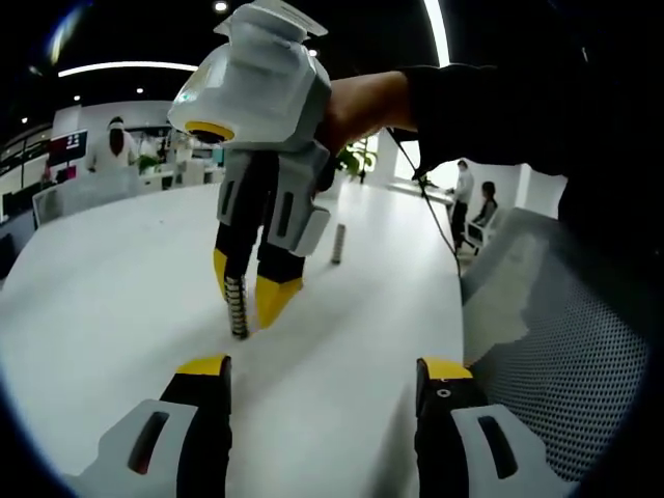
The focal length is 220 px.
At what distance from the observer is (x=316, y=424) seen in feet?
0.353

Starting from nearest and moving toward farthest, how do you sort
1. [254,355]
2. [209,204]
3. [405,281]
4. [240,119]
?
[240,119] < [254,355] < [405,281] < [209,204]

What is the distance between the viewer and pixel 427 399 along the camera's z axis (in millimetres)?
68

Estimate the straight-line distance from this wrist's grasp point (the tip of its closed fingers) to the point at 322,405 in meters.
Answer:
0.042

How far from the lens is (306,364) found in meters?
0.154

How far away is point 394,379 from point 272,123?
0.608 ft

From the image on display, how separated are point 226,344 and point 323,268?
182 mm

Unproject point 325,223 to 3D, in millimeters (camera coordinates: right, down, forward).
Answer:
(-3, -20, 135)

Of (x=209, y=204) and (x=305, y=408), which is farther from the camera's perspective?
(x=209, y=204)

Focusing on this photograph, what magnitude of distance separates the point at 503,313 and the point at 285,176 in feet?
0.940

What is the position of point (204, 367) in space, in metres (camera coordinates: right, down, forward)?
(-0.053, 0.047, 0.074)

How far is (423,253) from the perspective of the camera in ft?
1.430

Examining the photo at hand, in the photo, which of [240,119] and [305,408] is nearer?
[240,119]

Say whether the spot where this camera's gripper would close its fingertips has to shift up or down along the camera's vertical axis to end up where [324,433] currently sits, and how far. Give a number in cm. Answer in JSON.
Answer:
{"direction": "down", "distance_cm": 4.9}

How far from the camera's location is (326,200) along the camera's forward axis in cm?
83.5

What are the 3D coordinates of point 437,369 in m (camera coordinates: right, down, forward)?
(0.052, 0.055, 0.088)

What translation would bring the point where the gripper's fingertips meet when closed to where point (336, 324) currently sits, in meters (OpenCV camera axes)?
(0.002, 0.007, 0.090)

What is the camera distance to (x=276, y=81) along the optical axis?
7.3 centimetres

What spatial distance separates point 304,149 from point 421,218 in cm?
82.0

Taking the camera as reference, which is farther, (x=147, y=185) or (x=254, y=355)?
(x=147, y=185)

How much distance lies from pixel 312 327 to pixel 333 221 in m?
0.400

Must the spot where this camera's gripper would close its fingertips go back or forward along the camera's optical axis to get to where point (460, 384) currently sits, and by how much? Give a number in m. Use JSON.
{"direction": "back", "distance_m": 0.044}

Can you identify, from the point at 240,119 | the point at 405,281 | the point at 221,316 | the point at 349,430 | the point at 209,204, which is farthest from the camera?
the point at 209,204

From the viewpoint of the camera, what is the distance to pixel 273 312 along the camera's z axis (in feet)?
0.492

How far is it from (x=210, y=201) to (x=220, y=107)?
68.2cm

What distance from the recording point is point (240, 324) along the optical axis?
16.3 cm

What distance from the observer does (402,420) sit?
113 millimetres
